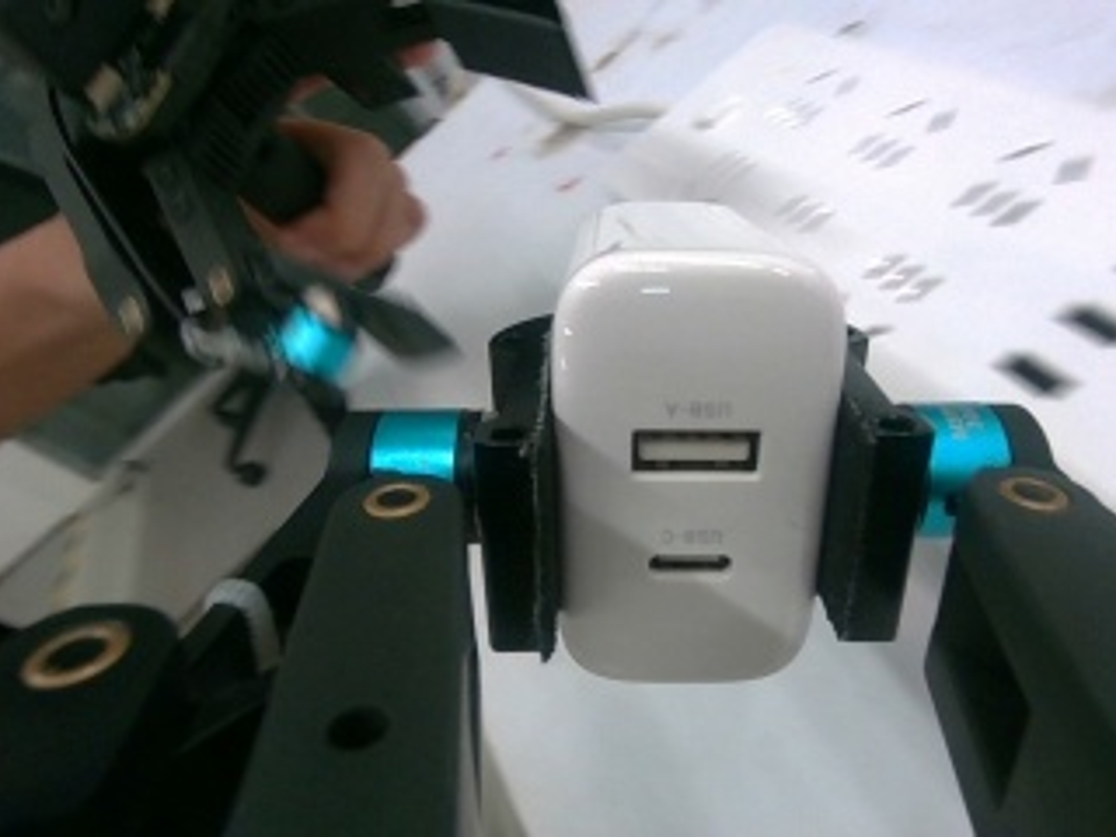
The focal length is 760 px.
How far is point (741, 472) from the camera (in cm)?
9.2
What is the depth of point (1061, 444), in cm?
12.5
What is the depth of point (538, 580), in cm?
8.8
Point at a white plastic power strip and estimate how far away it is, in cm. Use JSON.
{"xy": [1086, 266], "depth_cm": 14.2}
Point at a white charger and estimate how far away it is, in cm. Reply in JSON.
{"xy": [699, 322], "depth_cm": 8.5}
